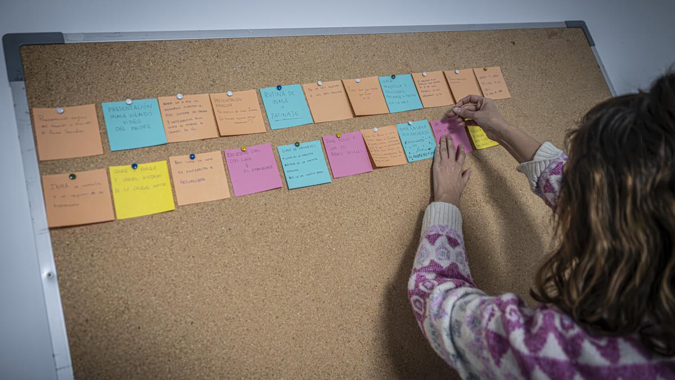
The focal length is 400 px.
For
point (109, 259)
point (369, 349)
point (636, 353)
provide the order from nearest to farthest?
point (636, 353) < point (109, 259) < point (369, 349)

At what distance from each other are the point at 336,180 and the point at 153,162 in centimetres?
36

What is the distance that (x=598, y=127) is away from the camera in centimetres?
53

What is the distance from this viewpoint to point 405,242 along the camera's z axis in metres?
0.87

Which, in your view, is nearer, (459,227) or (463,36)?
(459,227)

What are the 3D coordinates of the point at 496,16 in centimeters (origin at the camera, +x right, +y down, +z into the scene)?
(47, -52, 119)

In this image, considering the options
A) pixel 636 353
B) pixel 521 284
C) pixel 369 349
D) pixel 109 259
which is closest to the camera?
pixel 636 353

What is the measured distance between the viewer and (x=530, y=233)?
101 centimetres

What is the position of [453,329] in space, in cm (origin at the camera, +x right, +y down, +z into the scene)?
(18, 21, 60)

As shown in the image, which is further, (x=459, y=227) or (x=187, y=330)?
(x=459, y=227)

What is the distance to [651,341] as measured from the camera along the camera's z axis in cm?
47

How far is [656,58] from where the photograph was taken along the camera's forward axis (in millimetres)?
1429

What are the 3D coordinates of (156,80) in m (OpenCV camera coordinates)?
(-0.35, -0.21, 0.76)

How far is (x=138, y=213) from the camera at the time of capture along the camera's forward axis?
2.29 ft

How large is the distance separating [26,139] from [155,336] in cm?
39

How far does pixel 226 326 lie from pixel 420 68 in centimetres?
75

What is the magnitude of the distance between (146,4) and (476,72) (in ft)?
2.65

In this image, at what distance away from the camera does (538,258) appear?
1005mm

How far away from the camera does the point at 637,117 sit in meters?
0.51

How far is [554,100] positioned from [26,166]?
4.14ft

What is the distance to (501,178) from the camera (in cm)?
101

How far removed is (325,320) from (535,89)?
2.86ft

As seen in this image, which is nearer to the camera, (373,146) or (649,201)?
(649,201)
